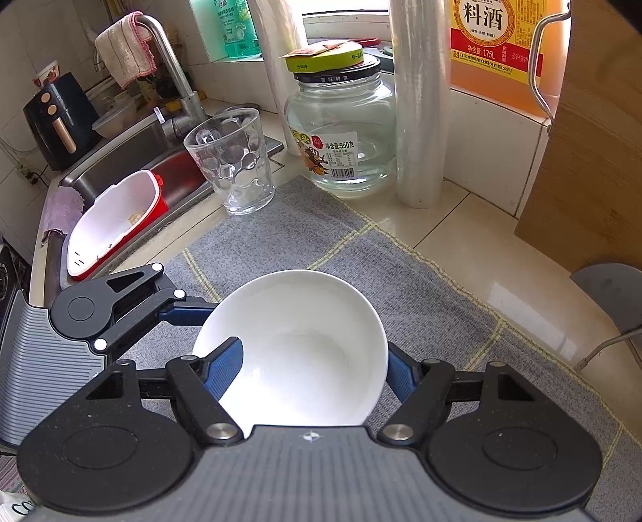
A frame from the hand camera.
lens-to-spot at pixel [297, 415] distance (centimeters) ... 14.5
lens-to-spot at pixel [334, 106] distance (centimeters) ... 23.3
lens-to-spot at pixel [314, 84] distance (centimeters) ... 22.5
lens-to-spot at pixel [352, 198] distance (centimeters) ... 30.5
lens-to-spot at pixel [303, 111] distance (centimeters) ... 24.8
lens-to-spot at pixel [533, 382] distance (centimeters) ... 16.1
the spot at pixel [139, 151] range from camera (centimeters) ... 73.6
